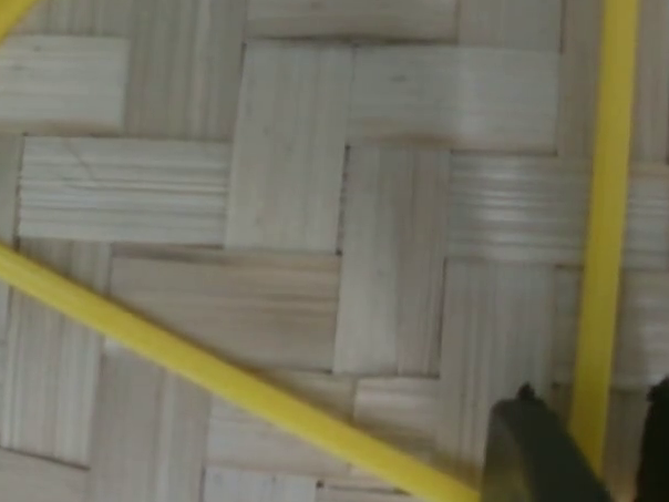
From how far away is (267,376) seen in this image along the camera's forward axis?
15.0 centimetres

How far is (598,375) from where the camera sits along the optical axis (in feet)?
0.494

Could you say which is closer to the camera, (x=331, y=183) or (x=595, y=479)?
(x=595, y=479)

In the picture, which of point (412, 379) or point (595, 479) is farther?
point (412, 379)

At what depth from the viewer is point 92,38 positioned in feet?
0.492

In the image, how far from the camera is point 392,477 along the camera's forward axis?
15.0 centimetres

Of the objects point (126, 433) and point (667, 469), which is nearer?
point (667, 469)

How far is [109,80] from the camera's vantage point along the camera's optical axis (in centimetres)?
15.0

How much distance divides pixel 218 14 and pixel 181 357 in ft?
0.171

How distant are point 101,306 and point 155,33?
0.139ft

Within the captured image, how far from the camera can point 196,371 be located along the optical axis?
14.9 centimetres

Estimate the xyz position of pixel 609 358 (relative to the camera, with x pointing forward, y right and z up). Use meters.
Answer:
(0.151, 0.039, -0.015)

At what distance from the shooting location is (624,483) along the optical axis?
0.148 meters

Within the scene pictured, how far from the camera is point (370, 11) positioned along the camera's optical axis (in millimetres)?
152

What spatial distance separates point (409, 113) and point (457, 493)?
0.182 feet

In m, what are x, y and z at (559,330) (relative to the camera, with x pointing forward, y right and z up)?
(0.152, 0.032, -0.011)

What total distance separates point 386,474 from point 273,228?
0.039 m

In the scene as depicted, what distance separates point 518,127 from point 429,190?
0.016 metres

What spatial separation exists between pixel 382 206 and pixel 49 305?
0.052 meters

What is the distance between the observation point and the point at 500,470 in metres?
0.115

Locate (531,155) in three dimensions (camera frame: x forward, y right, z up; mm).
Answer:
(152, 28, 14)
